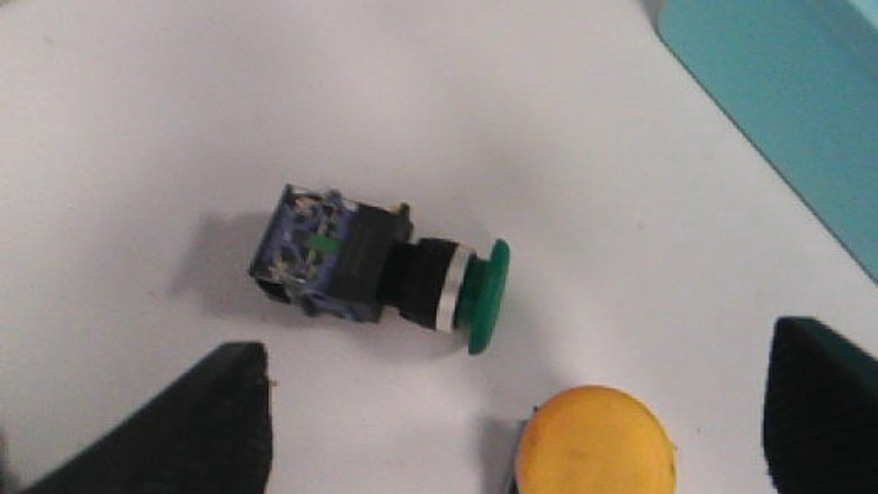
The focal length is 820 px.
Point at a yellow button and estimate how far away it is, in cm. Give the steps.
Pixel: (595, 462)
Edges: (516, 472), (674, 472)
Apparent span = 674 − 516 = 158 px
Real span ≈ 3.8 cm
Depth = focal length × real span / apparent span = 820 × 3.8 / 158 = 19.7 cm
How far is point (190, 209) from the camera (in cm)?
29.2
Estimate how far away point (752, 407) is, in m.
0.286
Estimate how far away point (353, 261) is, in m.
0.260
